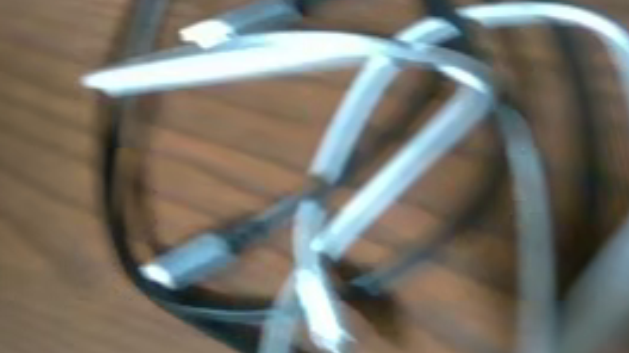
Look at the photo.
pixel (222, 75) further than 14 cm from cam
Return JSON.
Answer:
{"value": true}
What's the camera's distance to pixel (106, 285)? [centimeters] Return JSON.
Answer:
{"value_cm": 23.5}
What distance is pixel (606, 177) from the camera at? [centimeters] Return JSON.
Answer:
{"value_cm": 17.6}
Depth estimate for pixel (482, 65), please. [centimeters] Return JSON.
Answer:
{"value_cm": 19.8}
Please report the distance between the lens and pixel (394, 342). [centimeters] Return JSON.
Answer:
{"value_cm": 18.7}
